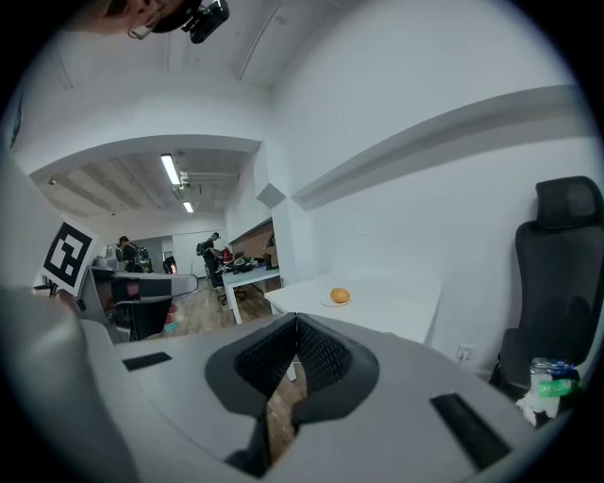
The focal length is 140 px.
Determine whether the pale plate seen at (326, 303) is positioned at a distance of less than 1 meter from the camera. (yes/no)
Yes
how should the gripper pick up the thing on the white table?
Gently, around its sides.
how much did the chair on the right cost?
Can't tell the chair's price from a photo.
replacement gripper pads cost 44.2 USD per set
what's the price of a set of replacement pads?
A set costs 44.2 USD.
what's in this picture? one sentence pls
A fisheye view from a gripper in a white office, with a round orange item on a white table, a black chair on the right and people working in the background.
What is the true 3D distance from the pale plate seen at (326, 303) to pixel (412, 163)? Answer in metres. Leave out the unit.
0.82
